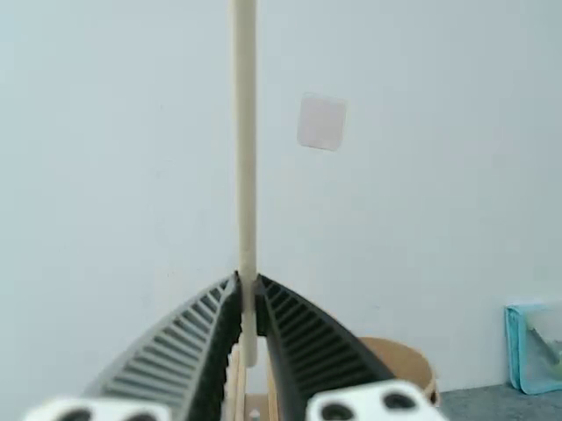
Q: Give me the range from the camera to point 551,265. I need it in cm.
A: 57.3cm
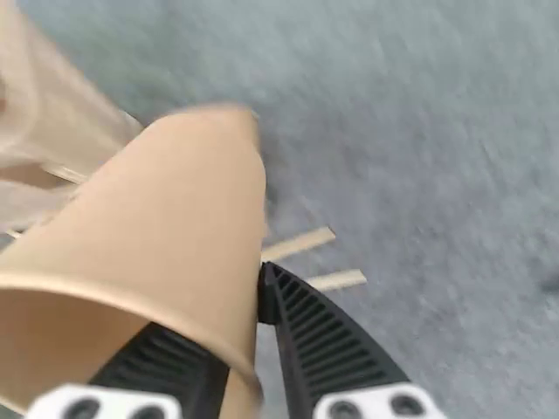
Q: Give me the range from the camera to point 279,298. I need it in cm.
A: 11.5cm
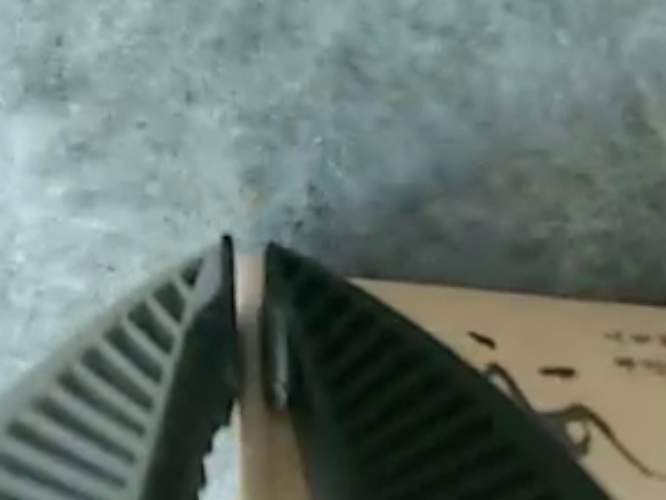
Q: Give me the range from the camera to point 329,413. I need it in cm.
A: 10.6cm
